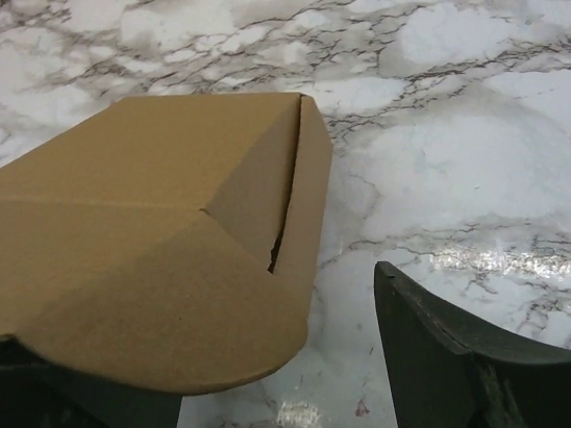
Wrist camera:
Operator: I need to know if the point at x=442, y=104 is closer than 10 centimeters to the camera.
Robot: nope
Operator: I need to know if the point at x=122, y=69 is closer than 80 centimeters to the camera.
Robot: yep
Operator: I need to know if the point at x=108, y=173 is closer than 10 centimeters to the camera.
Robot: nope
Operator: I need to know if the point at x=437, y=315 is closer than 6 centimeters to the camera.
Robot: nope
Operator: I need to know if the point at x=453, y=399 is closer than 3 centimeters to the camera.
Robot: nope
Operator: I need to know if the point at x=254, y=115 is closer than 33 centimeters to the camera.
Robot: yep
